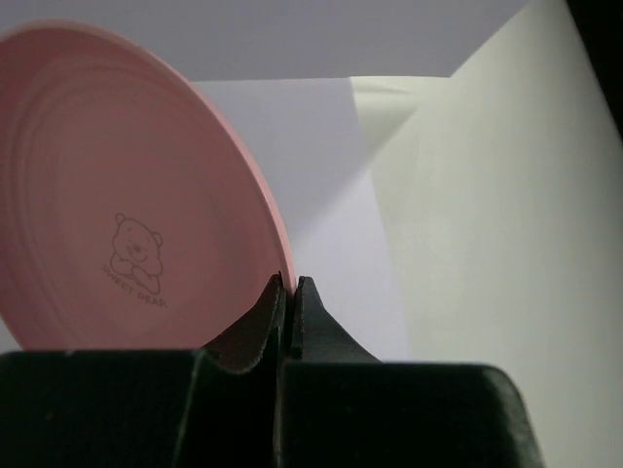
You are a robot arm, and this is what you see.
Which one is closer up, pixel (x=235, y=22) or pixel (x=439, y=340)?

Pixel (x=235, y=22).

Give me the depth of pixel (x=570, y=207). Answer in inches.

43.2 inches.

What's the z-distance of pixel (x=383, y=336) from the camera, in inches?

33.5 inches.

Less than 30 inches from the camera: is that where pixel (x=405, y=115) is?

No.

If I'm looking through this camera, how far away is pixel (x=456, y=118), in inches?

41.0 inches.

Estimate the distance between the camera and pixel (x=459, y=205). Answer in inches.

39.4 inches.

